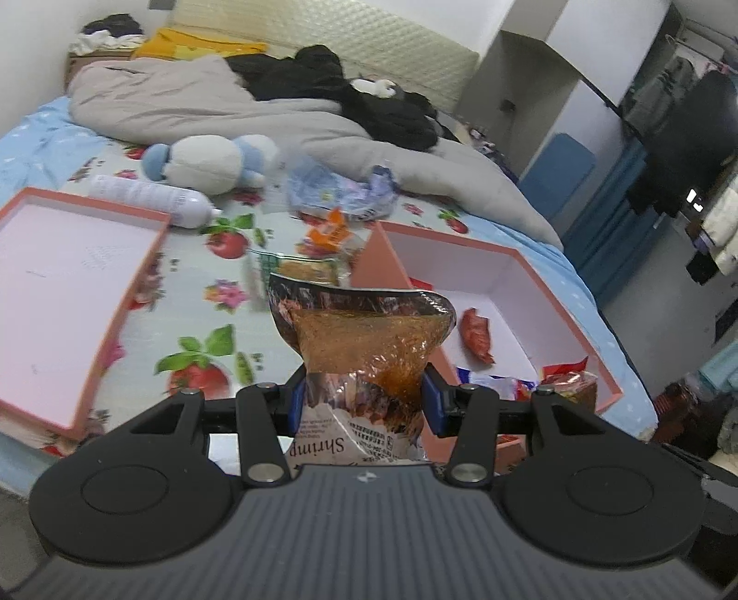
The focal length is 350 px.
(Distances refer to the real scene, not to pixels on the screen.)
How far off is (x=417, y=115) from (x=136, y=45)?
1.502 m

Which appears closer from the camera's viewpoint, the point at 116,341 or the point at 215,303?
the point at 116,341

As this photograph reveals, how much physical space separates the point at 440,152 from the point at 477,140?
4.060 feet

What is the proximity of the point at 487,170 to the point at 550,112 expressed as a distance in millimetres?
1114

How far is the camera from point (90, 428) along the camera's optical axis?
22.8 cm

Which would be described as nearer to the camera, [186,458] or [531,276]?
[186,458]

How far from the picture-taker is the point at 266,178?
58.4cm

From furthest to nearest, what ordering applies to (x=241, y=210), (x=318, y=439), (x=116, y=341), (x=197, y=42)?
(x=197, y=42), (x=241, y=210), (x=116, y=341), (x=318, y=439)

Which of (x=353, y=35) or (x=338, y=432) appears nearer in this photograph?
(x=338, y=432)

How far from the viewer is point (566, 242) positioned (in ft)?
7.598

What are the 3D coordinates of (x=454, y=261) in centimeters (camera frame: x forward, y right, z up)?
(58.1, 14.6, 5.1)

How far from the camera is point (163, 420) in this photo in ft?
0.256

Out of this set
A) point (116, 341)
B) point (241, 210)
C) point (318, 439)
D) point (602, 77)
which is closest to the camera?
point (318, 439)

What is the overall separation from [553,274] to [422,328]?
0.911m

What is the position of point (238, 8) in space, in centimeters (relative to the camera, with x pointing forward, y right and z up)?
(127.8, -69.8, 151.1)

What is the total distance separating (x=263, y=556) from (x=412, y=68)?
2159mm

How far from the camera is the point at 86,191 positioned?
1.426 ft

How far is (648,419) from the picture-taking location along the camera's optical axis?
61.0 centimetres

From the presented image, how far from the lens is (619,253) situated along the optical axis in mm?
1907

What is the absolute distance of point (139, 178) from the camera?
516 mm

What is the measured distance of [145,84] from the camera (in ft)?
2.301

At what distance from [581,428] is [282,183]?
2.063ft

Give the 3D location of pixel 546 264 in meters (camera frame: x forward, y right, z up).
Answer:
(0.935, 0.530, 0.080)
